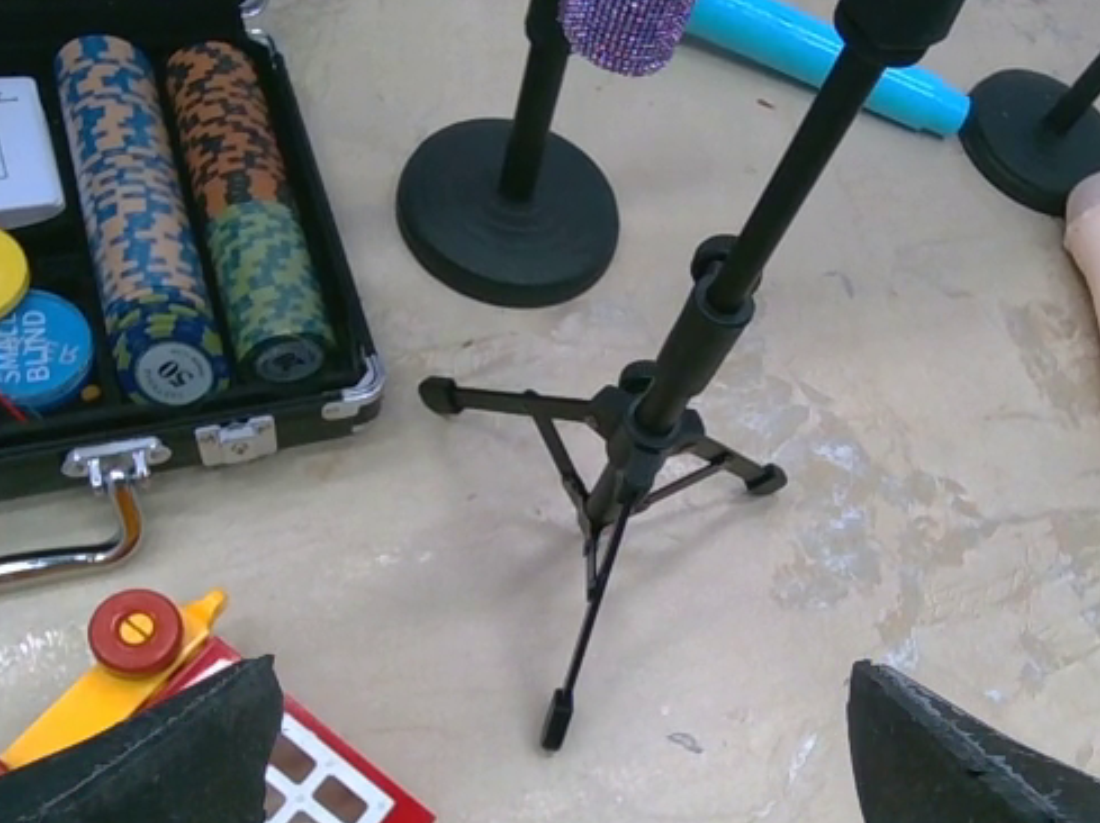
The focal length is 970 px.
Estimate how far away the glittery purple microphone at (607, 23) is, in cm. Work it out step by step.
True size: about 3.7 cm
Edge pixels: (561, 23), (687, 23)
Size in pixels = 687 - 561 = 126 px
Depth = focal length * true size / size in pixels = 970 * 3.7 / 126 = 28.5 cm
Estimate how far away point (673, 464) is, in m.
0.446
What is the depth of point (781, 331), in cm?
49.7
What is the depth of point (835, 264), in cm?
52.7
